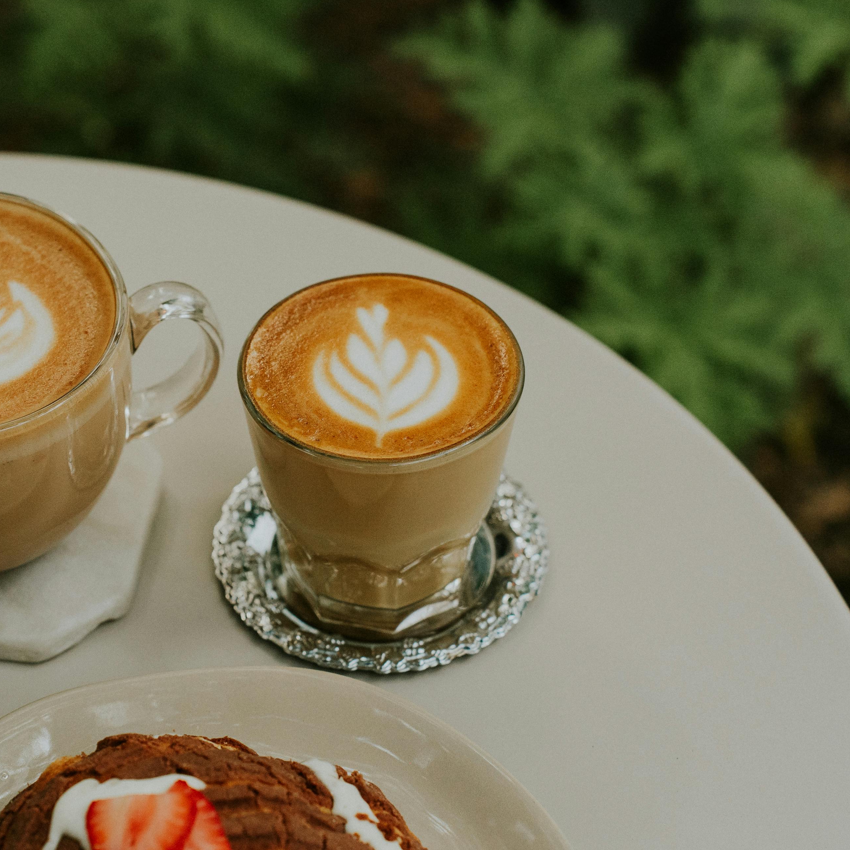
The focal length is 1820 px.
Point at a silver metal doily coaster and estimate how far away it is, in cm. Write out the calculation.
Position in the image: (390, 657)
Edge pixels: (220, 581), (538, 589)
Size in the image = √((538 − 220)² + (589 − 581)²) = 318 px
Physical size ≈ 10.0 cm
Distance = focal length × physical size / size in the image = 1820 × 10.0 / 318 = 57.2 cm
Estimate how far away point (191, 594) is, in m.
0.576
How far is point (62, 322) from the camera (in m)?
0.536
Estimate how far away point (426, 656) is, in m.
0.551
